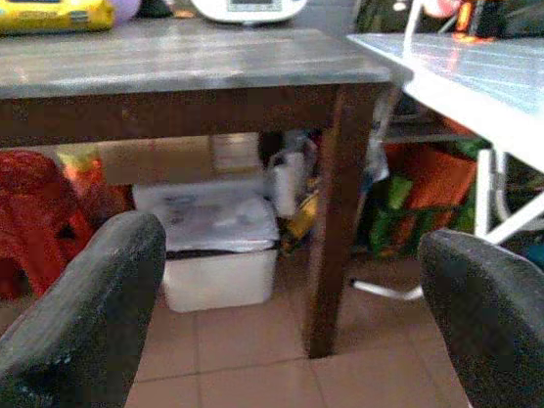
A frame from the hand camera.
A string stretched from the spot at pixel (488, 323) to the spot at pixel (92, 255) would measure 7.5 centimetres.
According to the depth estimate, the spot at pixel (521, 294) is 6.8 centimetres from the camera.
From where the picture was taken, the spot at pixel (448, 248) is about 9.0 centimetres away.
